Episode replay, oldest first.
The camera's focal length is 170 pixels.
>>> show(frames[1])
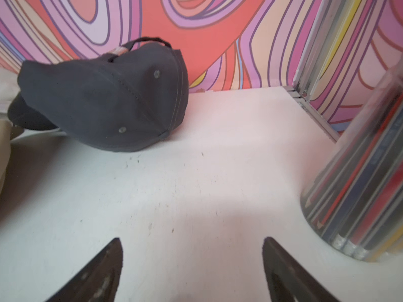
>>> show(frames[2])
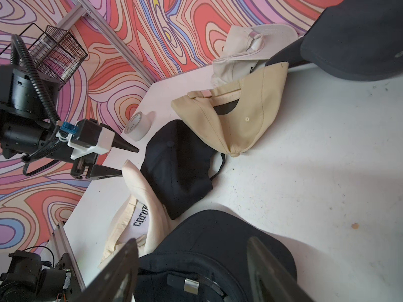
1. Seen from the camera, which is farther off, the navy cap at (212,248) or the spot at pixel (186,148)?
The spot at pixel (186,148).
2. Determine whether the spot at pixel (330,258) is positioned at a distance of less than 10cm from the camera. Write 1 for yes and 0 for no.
0
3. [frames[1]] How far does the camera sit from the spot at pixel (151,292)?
14.8cm.
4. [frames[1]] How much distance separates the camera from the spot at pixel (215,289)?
15.0cm.
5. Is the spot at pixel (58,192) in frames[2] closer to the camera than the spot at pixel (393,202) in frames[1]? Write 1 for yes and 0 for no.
0
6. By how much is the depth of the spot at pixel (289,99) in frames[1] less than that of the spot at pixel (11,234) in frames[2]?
20.3cm.
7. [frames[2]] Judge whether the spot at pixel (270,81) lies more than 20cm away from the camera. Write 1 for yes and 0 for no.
1
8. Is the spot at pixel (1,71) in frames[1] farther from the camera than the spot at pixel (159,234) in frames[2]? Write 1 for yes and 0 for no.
1
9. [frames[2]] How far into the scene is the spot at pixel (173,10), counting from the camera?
54.4cm.
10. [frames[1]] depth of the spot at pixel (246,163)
24.6cm.
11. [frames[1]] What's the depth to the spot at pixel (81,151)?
26.5cm.
